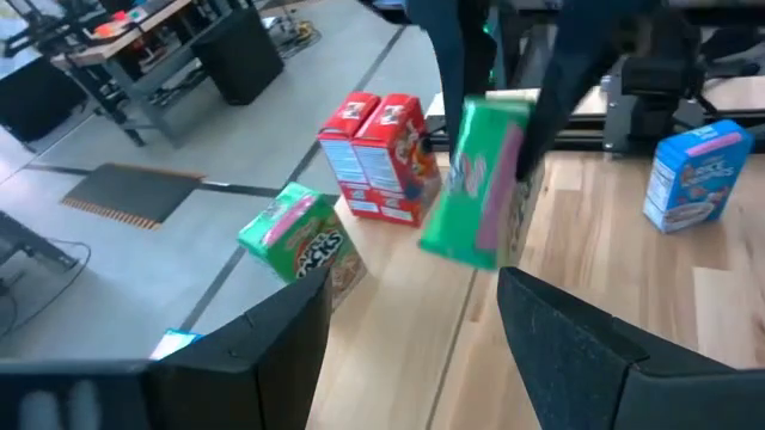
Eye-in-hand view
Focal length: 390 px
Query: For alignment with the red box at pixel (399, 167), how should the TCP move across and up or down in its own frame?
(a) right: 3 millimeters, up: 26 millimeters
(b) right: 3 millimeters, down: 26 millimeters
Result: b
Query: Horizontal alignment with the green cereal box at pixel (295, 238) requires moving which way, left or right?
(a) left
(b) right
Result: a
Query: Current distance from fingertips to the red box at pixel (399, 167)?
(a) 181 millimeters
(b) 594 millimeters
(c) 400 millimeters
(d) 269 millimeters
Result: d
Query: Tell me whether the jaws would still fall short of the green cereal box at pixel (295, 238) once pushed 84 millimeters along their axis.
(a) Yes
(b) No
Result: a
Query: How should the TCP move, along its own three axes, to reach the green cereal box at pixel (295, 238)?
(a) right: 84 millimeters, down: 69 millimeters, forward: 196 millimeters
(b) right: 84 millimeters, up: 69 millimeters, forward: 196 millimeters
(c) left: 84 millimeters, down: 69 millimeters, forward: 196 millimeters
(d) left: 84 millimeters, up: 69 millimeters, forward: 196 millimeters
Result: c
